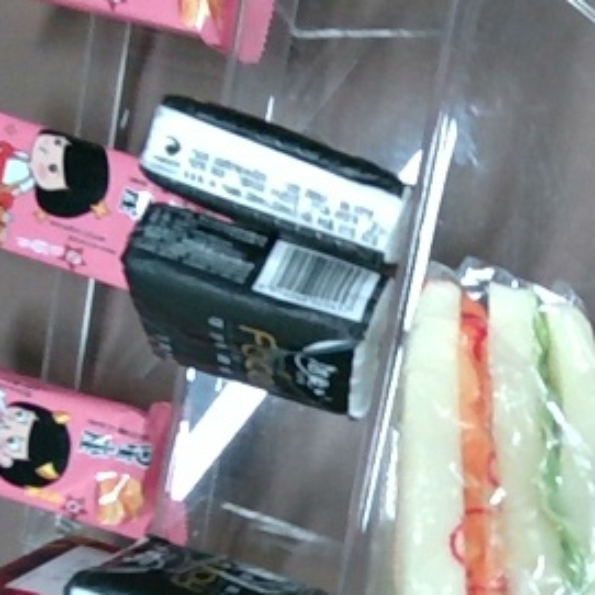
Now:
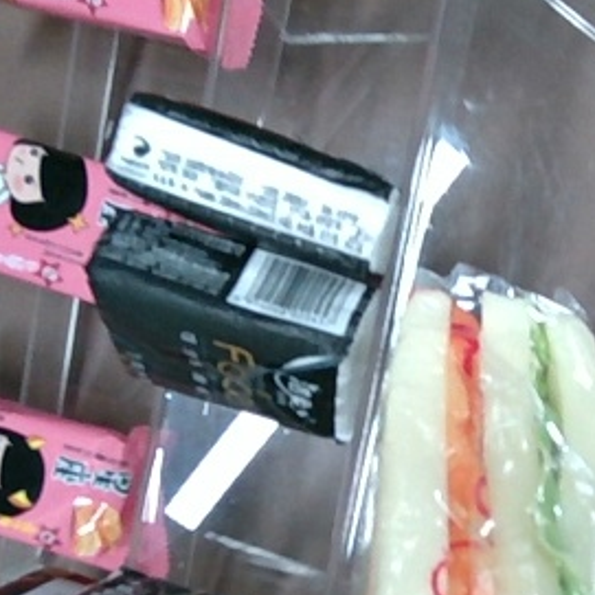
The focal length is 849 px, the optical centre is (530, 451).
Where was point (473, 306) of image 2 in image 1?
[480, 296]
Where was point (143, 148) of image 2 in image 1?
[174, 147]
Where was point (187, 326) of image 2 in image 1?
[215, 312]
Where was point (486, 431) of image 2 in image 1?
[494, 410]
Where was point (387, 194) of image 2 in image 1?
[400, 191]
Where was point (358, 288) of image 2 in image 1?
[373, 277]
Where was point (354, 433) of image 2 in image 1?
[367, 410]
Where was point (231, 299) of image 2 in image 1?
[256, 287]
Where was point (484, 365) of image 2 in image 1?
[491, 351]
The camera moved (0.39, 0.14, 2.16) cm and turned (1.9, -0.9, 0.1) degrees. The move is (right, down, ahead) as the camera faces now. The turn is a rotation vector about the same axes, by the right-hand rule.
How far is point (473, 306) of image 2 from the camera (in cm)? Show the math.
Same point in image 1: (480, 296)
Lens distortion: small
With the camera's turn undone = (480, 296) rotated by (-1.9, 0.9, -0.1) degrees = (493, 325)
Disparity in x = 493 - 473 = 20 px
Pixels from centre = 493 - 530 = -37 px
Depth = (focal length * move right - pixels from centre * move ahead) / disparity = (849 * 0.39 - (-37) * 2.16) / 20 = (331.11 - (-79.92)) / 20 = 411.03 / 20 = 20.6 cm
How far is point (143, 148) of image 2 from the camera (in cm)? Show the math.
Same point in image 1: (174, 147)
Lens distortion: small
With the camera's turn undone = (174, 147) rotated by (-1.9, 0.9, -0.1) degrees = (193, 181)
Disparity in x = 193 - 143 = 50 px
Pixels from centre = 193 - 530 = -337 px
Depth = (focal length * move right - pixels from centre * move ahead) / disparity = (849 * 0.39 - (-337) * 2.16) / 50 = (331.11 - (-727.92)) / 50 = 1059.03 / 50 = 21.2 cm
